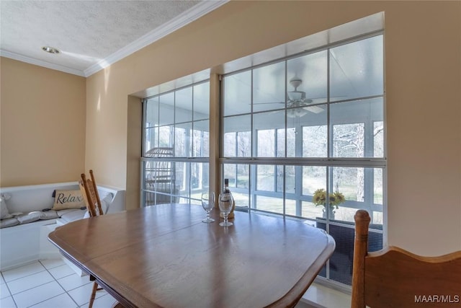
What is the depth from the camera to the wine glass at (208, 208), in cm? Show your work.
Edges: (208, 192), (208, 223)
Physical span across the line of sight ≈ 19.7 cm
Apparent span = 223 - 192 = 31 px
Focal length ≈ 220 px
Distance = focal length * physical span / apparent span = 220 * 19.7 / 31 = 139.8 cm
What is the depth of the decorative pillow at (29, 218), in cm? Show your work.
Edges: (18, 220), (42, 214)
Physical span across the line of sight ≈ 31.5 cm
Apparent span = sqrt((42 - 18)^2 + (220 - 214)^2) = 25 px
Distance = focal length * physical span / apparent span = 220 * 31.5 / 25 = 277.2 cm
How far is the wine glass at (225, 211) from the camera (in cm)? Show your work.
Edges: (225, 192), (225, 226)
Physical span across the line of sight ≈ 21.2 cm
Apparent span = 226 - 192 = 34 px
Distance = focal length * physical span / apparent span = 220 * 21.2 / 34 = 137.2 cm
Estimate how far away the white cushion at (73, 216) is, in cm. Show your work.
Edges: (59, 220), (87, 212)
Physical span across the line of sight ≈ 38.7 cm
Apparent span = sqrt((87 - 59)^2 + (220 - 212)^2) = 29 px
Distance = focal length * physical span / apparent span = 220 * 38.7 / 29 = 293.6 cm
